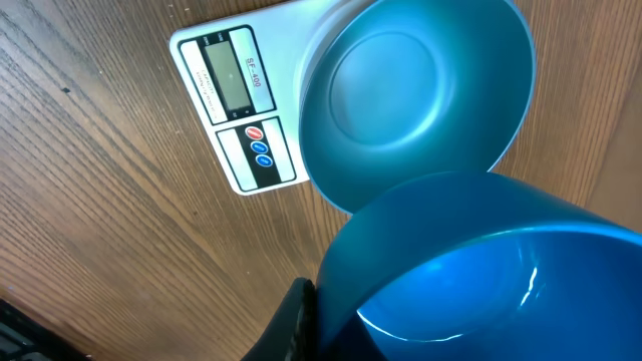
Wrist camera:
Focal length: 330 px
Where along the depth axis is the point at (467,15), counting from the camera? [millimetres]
213

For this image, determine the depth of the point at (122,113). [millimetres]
261

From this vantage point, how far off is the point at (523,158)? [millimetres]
413

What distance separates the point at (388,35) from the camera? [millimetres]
243

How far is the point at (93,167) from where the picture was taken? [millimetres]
278

